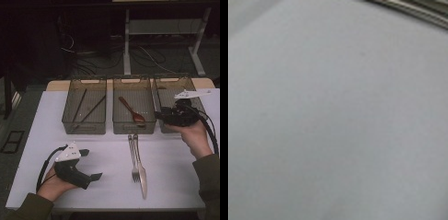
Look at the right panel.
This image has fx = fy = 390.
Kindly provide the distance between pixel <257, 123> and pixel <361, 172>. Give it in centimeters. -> approximately 4.9 centimeters
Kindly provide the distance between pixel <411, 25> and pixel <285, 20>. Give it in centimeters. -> approximately 6.9 centimeters
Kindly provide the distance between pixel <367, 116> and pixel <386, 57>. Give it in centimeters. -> approximately 4.0 centimeters
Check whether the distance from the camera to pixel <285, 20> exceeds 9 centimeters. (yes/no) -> yes
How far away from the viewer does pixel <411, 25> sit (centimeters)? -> approximately 21.3 centimeters
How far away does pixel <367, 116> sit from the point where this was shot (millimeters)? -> approximately 170 millimeters
